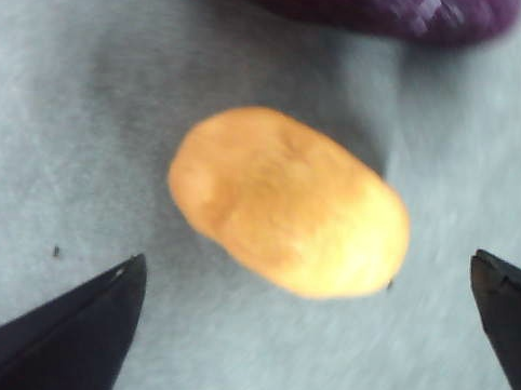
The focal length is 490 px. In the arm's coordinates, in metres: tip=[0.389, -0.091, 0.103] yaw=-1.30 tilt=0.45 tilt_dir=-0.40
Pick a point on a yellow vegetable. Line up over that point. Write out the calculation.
Yellow vegetable: at (305, 216)
Spot straight below the gripper: (279, 247)
Error right in the image: about 0.008 m
Error up in the image: about 0.010 m
Image right, in the arm's axes = (cos(yaw), sin(yaw)) = (cos(-1.30), sin(-1.30)) = (0.267, -0.964)
Image up, in the arm's axes = (-sin(yaw), cos(yaw)) = (0.964, 0.267)
Move = error right * image right + error up * image up = 0.008 * (0.267, -0.964) + 0.010 * (0.964, 0.267) = (0.012, -0.005) m
Target = tip + move = (0.389, -0.091) + (0.012, -0.005) = (0.401, -0.096) m
Length of the move = sqrt(0.012^2 + (-0.005)^2) = 0.013 m
Lined up before the move (within 0.02 m)? 0.013 < 0.02, so yes
